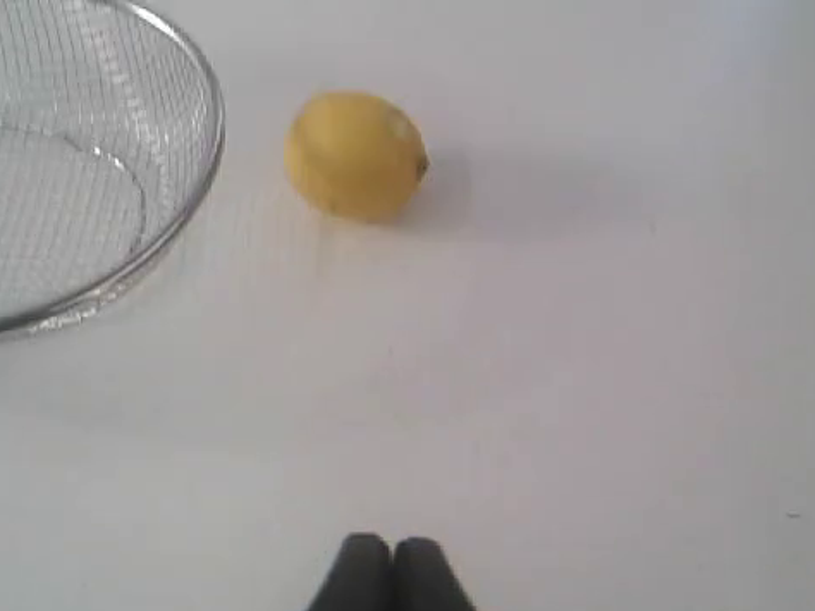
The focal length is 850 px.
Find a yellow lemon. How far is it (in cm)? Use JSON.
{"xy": [353, 155], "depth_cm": 37.9}
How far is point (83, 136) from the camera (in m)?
0.433
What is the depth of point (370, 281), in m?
0.390
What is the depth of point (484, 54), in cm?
46.2
